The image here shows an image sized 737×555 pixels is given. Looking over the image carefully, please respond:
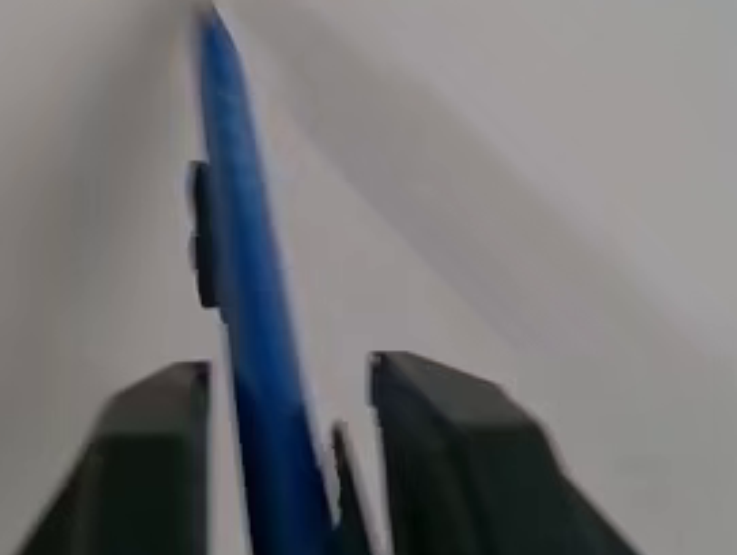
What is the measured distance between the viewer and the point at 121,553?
0.218ft

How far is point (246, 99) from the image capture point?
5.43 inches

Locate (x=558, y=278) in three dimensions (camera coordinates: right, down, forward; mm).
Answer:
(28, 0, 162)

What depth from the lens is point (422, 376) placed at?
88 millimetres

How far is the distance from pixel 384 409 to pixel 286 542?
0.01 meters

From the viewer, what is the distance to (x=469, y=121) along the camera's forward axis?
17.1cm

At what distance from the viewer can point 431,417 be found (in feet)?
0.26

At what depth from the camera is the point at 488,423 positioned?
7.9 centimetres

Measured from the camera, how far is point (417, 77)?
6.79 inches

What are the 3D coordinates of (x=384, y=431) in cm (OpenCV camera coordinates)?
(0.1, 1.2, 8.7)

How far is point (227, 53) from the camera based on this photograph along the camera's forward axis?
0.15 metres

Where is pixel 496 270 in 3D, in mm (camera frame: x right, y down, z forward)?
(18, -1, 161)

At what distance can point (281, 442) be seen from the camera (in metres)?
0.09
